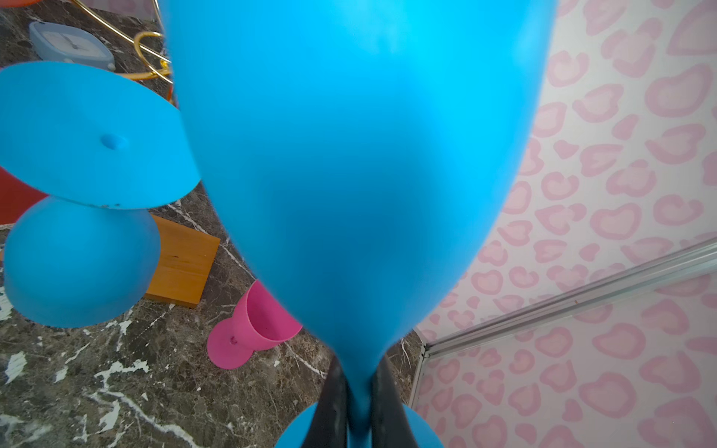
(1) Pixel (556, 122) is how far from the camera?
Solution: Somewhere near 46.9 centimeters.
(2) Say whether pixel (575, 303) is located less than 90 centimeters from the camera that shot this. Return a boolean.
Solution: true
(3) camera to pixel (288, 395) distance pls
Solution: Close to 42.6 centimeters.
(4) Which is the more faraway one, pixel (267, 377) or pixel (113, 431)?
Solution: Pixel (267, 377) lies farther out.
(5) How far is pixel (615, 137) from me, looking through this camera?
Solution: Somewhere near 44.3 centimeters.
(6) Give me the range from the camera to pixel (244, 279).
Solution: Roughly 47.8 centimeters from the viewpoint.
